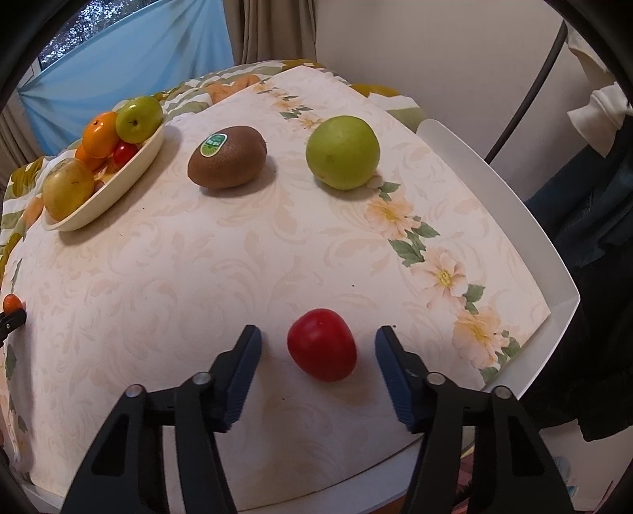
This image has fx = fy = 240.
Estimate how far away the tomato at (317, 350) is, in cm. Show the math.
Physical span ≈ 2.9 cm
Endpoints: (297, 364), (350, 329)
Span in pixels = √((350 − 297)² + (364 − 329)²) = 64 px
Depth = focal length × physical span / span in pixels = 240 × 2.9 / 64 = 10.9 cm
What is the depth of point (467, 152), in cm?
14.7
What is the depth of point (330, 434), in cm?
10.0
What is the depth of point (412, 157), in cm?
18.2
